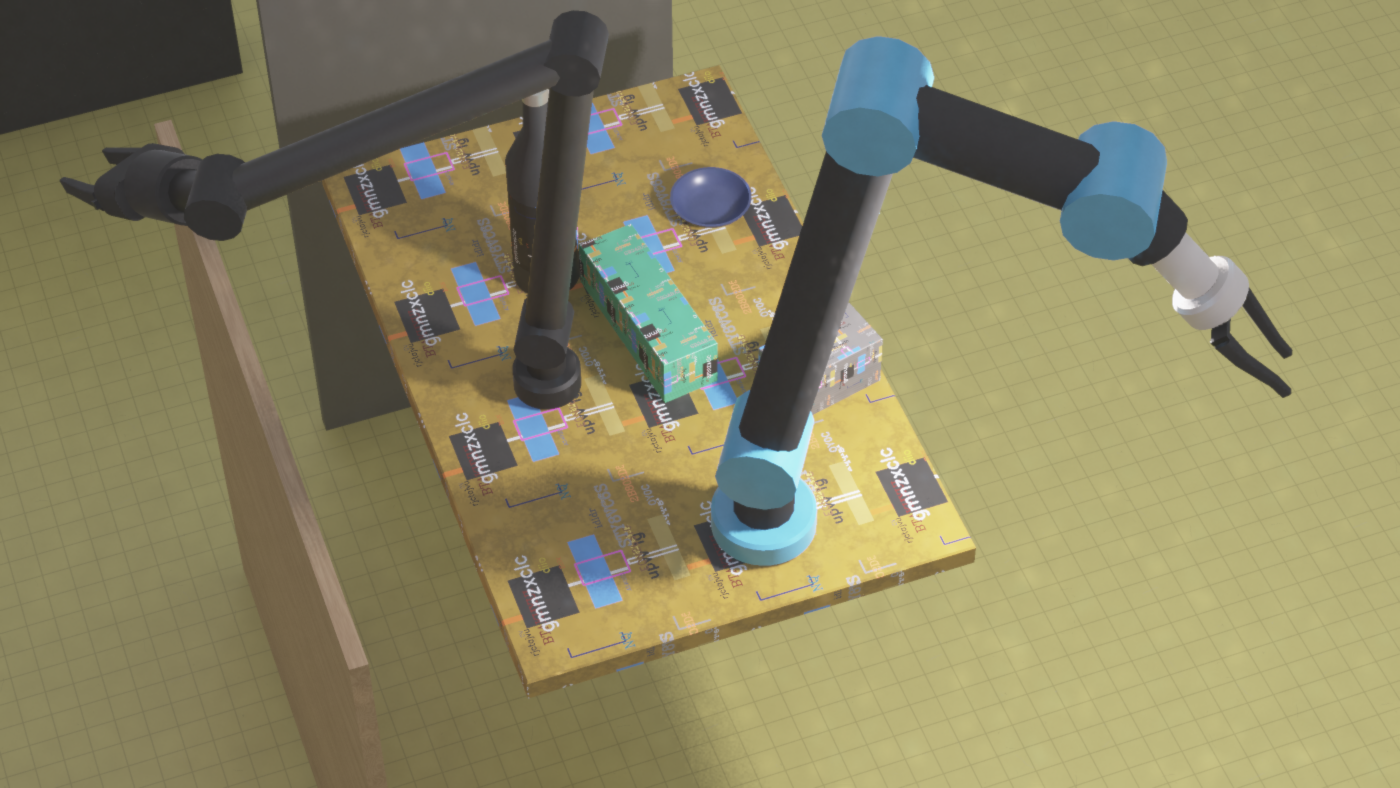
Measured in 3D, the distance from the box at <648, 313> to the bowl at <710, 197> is 0.8 feet.
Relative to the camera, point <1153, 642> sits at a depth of 13.5 feet.
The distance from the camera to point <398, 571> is 13.7 feet.
